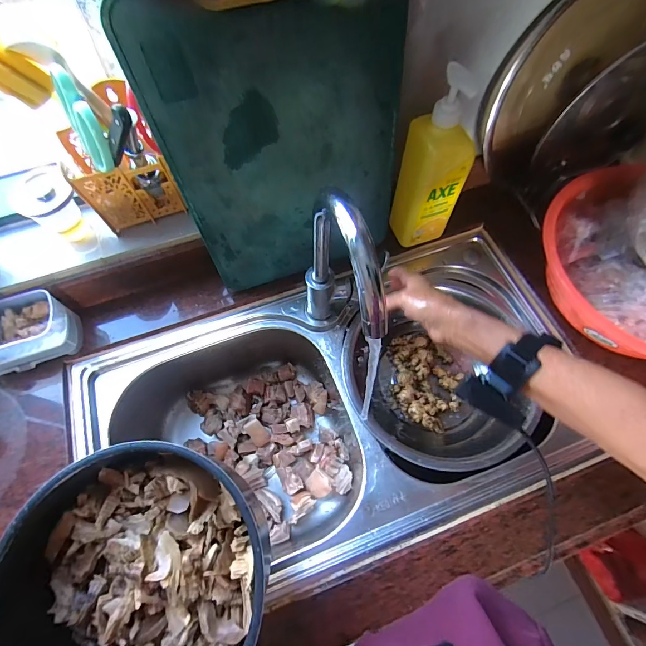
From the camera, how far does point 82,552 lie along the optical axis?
0.360 meters

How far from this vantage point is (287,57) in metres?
0.373

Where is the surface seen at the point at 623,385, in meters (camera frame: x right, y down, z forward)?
(0.244, 0.051, 0.291)

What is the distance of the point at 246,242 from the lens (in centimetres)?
54.5

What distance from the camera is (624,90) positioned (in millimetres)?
514

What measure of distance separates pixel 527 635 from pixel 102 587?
42.2cm

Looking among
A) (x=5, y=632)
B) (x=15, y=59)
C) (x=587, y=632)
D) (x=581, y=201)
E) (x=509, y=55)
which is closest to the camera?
(x=5, y=632)

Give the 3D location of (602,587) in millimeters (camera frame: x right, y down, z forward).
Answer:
(769, 726, 983)

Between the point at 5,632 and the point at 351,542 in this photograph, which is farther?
the point at 351,542

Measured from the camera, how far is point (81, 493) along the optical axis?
366mm

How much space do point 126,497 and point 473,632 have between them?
36.0 cm

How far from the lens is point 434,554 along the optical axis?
45.5 cm

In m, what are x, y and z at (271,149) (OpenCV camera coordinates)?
(-0.064, -0.217, 0.447)

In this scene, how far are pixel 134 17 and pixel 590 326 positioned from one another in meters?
0.645

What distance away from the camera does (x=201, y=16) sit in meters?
0.330

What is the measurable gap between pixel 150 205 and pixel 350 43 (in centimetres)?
35.7

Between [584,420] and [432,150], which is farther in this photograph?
[432,150]

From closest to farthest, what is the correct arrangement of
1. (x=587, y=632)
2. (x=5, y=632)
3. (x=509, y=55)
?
(x=5, y=632), (x=509, y=55), (x=587, y=632)

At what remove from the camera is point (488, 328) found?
0.362m

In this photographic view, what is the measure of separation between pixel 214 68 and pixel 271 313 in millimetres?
353

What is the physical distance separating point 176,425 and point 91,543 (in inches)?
14.35

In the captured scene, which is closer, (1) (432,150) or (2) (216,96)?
(2) (216,96)

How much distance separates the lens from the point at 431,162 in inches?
18.78
